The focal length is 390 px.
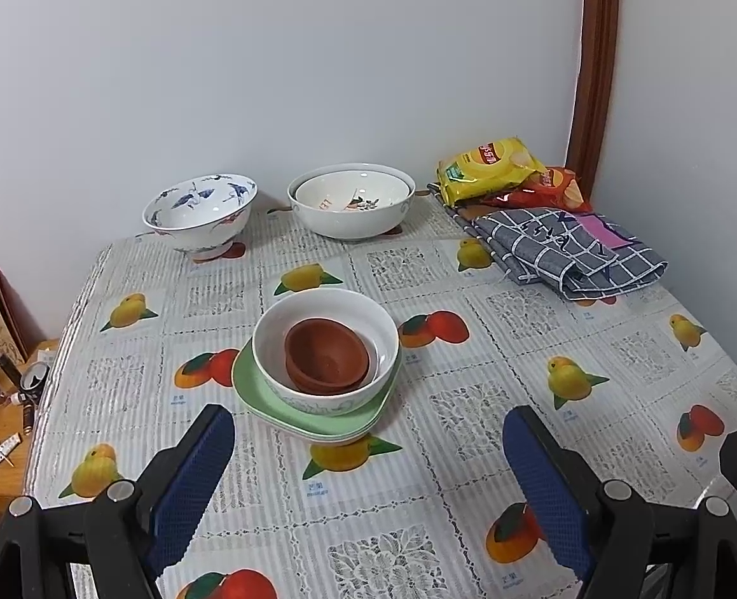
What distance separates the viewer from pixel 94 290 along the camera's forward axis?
491mm

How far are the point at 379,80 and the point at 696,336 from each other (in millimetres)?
643

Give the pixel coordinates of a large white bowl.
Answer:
[353,201]

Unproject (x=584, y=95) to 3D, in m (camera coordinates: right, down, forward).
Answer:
(0.460, -0.436, 0.659)

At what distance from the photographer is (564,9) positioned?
21.72 inches

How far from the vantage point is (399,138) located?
0.662 metres

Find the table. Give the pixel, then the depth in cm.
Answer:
[388, 570], 23.7 cm

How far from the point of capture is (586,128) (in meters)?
0.696

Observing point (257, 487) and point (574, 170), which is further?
point (574, 170)

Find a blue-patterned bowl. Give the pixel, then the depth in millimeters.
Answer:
(200, 212), 598 millimeters

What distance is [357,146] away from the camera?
2.145 feet

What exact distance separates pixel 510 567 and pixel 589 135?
827mm

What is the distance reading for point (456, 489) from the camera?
0.947ft

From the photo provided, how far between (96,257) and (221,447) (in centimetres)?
64.3

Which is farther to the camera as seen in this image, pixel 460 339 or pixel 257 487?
pixel 460 339

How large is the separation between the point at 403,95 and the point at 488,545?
66.0 cm

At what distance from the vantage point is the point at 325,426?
305 mm

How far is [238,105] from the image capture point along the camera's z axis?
553mm

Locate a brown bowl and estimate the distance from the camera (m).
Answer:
(327, 354), 0.335 m

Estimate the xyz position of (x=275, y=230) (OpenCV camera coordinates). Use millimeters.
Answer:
(-150, -112, 612)

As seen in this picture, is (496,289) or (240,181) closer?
(496,289)
